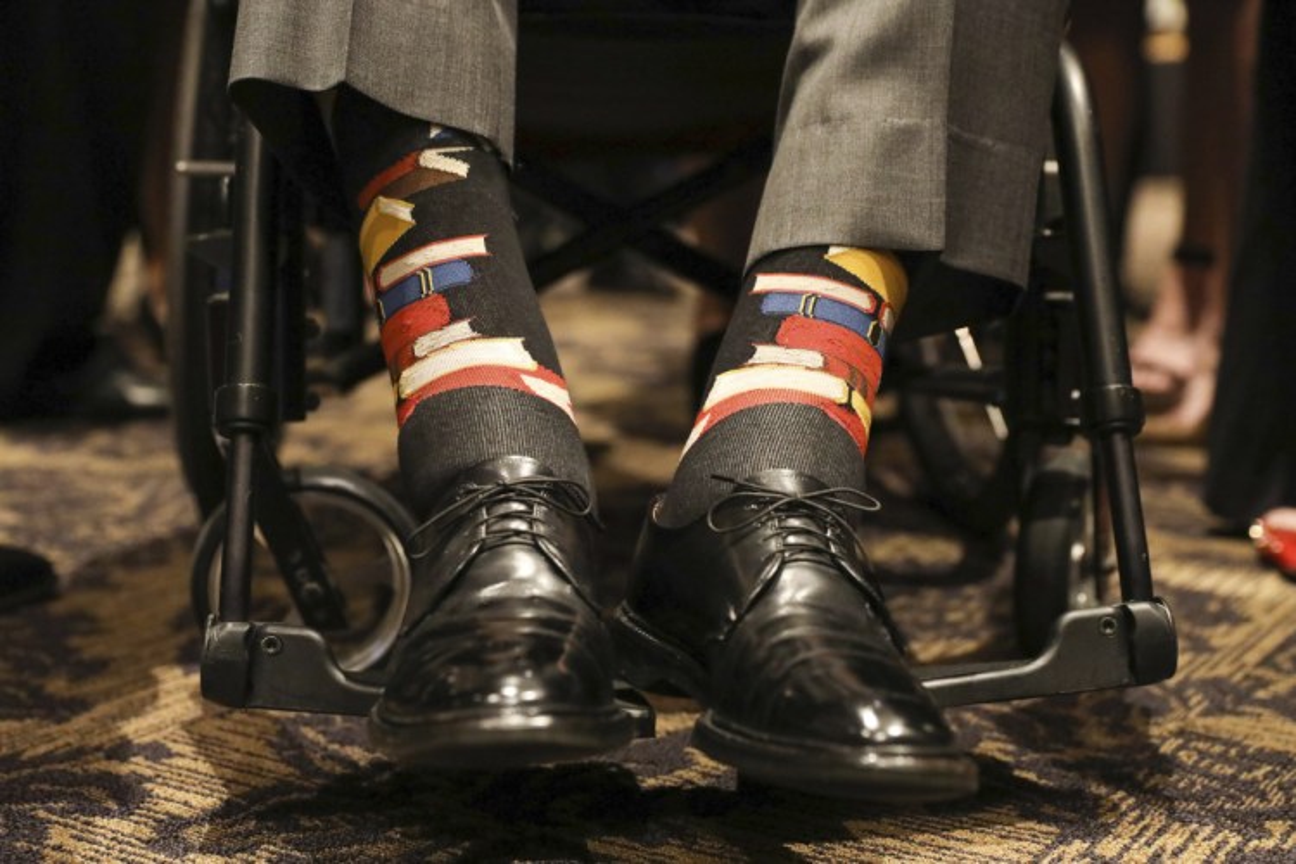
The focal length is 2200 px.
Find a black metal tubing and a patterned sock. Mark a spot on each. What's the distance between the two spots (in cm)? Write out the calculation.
Black metal tubing: pixel (1099, 322), depth ≈ 117.7 cm
Patterned sock: pixel (453, 299), depth ≈ 108.6 cm
Gap in the image plane ≈ 33.8 cm
Depth gap = 117.7 − 108.6 = 9.1 cm
Distance = √(gap in the image plane² + depth gap²) = √(33.8² + 9.1²) = 35.0 cm
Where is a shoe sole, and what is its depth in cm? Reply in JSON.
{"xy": [783, 752], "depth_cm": 95.4}
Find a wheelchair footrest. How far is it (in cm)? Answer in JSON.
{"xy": [311, 673], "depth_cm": 106.6}
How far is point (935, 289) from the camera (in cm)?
118.7
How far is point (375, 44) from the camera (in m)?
1.086
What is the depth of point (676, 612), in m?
1.064
